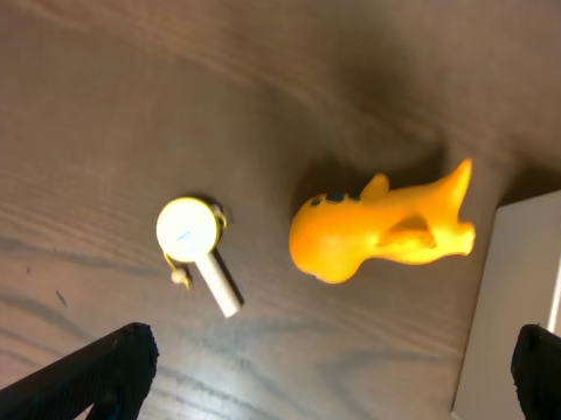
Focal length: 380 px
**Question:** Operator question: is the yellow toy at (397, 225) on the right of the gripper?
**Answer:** Yes

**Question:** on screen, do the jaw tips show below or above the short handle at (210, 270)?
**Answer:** Below

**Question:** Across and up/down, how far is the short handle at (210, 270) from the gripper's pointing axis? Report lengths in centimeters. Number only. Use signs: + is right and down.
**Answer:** (-9.4, 10.5)

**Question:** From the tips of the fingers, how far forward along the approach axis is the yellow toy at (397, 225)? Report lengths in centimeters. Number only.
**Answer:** 16.7

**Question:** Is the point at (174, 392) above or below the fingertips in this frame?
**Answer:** Below

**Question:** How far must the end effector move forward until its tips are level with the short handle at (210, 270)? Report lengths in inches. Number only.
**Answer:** 7.1

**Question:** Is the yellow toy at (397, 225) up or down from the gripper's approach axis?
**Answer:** down

